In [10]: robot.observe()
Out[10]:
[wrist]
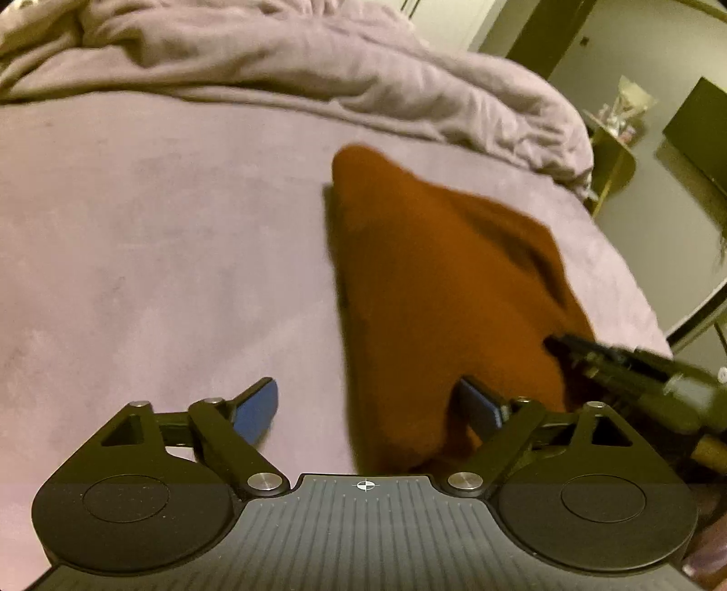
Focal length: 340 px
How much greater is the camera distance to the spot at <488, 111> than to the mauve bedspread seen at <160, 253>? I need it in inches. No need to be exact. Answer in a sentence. The spot at <488, 111> sits 12 inches further back.
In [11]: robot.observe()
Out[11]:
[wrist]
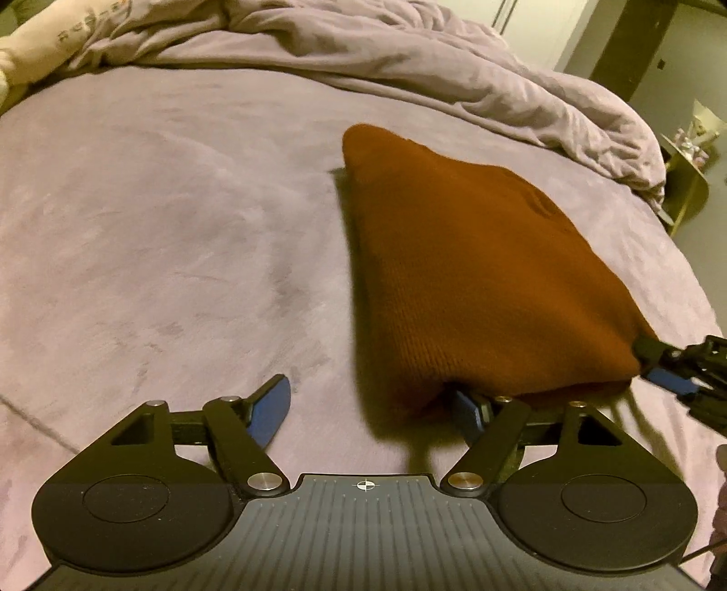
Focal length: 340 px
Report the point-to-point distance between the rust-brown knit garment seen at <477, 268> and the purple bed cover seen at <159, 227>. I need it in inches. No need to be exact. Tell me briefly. Best guess: 8 inches.
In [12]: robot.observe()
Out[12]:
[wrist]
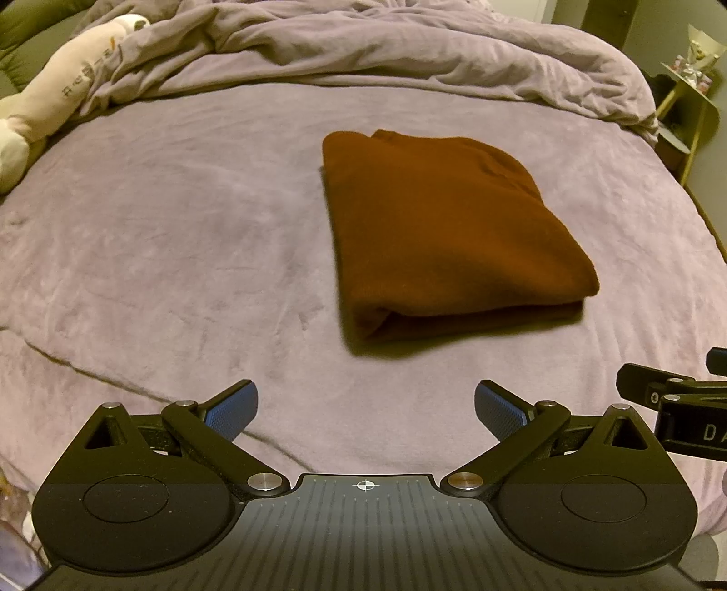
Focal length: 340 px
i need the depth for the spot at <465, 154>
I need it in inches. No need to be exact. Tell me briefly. 14 inches.
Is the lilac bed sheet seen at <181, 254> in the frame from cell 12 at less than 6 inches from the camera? no
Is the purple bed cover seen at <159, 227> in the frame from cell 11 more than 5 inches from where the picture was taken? yes
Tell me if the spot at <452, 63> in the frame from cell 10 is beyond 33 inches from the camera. no
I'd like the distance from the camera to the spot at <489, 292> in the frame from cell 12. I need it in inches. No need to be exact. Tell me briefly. 9 inches from the camera.
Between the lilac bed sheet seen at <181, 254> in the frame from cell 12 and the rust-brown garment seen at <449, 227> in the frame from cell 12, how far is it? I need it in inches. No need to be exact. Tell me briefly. About 10 inches.
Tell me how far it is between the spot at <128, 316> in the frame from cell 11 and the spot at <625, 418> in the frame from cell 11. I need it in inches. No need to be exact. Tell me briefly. Roughly 14 inches.
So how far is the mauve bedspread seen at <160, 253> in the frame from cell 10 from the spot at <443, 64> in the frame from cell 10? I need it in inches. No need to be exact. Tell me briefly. Estimated: 23 inches.
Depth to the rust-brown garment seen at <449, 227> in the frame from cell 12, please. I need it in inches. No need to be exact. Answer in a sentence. The camera is 10 inches from the rust-brown garment seen at <449, 227> in the frame from cell 12.
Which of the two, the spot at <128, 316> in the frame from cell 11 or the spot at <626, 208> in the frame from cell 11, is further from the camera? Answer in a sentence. The spot at <626, 208> in the frame from cell 11 is farther.
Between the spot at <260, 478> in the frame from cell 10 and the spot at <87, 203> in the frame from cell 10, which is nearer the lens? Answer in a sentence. That's the spot at <260, 478> in the frame from cell 10.
